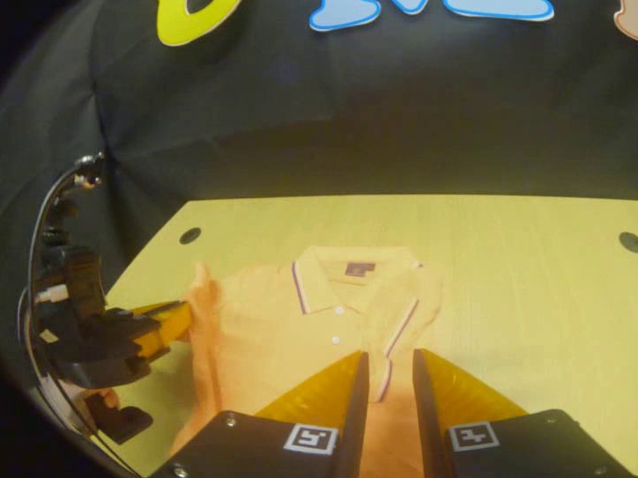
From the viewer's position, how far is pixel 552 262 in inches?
11.22

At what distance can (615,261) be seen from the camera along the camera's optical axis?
0.235m

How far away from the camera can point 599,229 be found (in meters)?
0.291

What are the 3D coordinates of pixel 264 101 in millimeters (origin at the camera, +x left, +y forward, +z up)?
(112, 451, 274)

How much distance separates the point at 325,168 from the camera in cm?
51.6

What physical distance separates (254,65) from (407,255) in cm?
45.1

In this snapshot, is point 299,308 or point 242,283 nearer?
point 299,308

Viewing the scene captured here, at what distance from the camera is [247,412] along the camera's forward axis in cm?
23.2

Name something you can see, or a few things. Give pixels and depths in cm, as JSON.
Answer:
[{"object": "collar", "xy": [344, 274], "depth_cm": 37.1}]

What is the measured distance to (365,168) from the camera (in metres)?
0.490

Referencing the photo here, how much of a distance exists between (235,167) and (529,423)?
0.630 m

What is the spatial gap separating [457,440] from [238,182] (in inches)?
24.86

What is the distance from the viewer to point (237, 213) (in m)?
0.584

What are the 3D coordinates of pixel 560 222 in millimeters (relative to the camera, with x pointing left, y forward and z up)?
(-391, 337, 30)

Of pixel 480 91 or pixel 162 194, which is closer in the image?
pixel 480 91

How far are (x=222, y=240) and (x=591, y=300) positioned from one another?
1.956ft

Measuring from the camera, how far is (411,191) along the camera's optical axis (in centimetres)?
49.5
